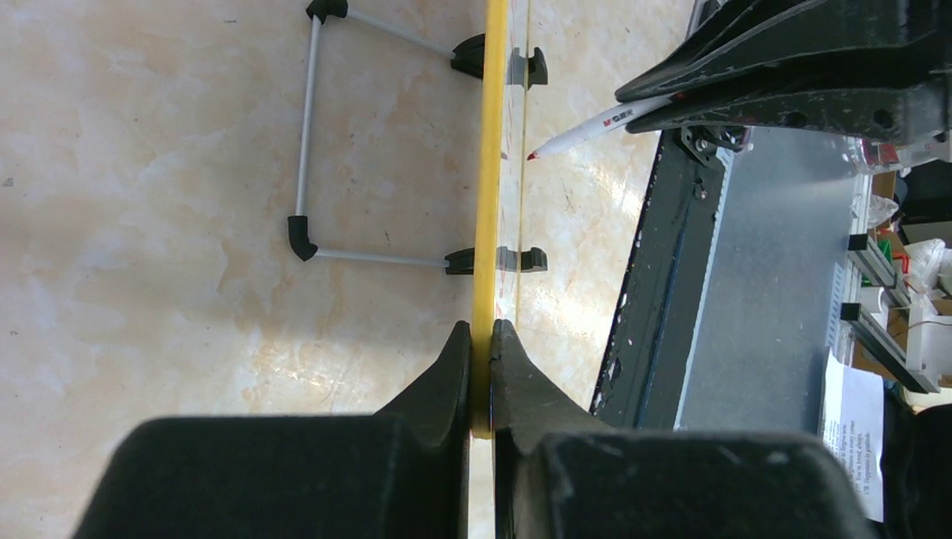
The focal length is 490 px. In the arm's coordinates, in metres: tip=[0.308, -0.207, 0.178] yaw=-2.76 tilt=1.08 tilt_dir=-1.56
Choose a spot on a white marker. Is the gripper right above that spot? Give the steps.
White marker: at (616, 117)
Where the gripper would land: (326, 324)
Offset right in the image ≈ 0.101 m
Offset up in the image ≈ 0.103 m
Image right, in the arm's axes = (cos(yaw), sin(yaw)) = (cos(-2.76), sin(-2.76)) = (-0.928, -0.372)
Image up, in the arm's axes = (-sin(yaw), cos(yaw)) = (0.372, -0.928)
Move = offset right × image right + offset up × image up = 0.101 × (-0.928, -0.372) + 0.103 × (0.372, -0.928) = (-0.055, -0.133) m
Goal = tip + move = (0.308, -0.207) + (-0.055, -0.133) = (0.253, -0.340) m
Length of the move = √((-0.055)² + (-0.133)²) = 0.144 m
Lined up (within 0.02 m)? 0.144 ≥ 0.02, so no
